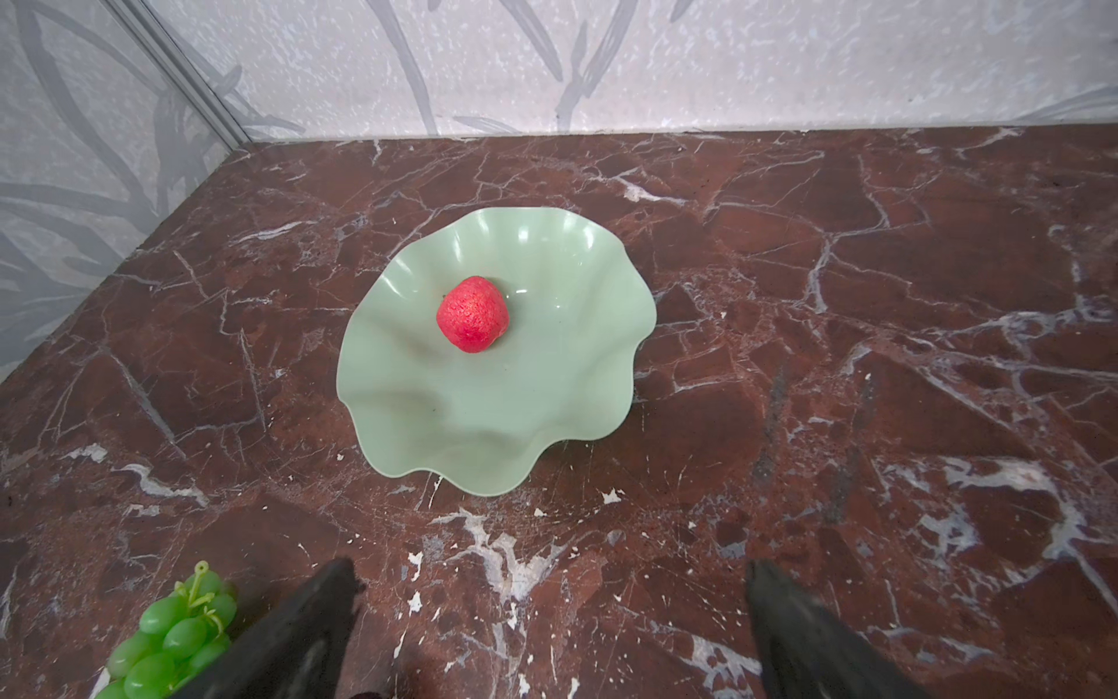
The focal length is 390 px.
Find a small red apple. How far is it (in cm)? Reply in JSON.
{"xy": [471, 316], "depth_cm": 30.6}
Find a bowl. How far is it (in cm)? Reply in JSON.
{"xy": [452, 413], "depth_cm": 31.3}
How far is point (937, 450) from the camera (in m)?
0.243
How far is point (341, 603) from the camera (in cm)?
8.7
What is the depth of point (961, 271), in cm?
30.1
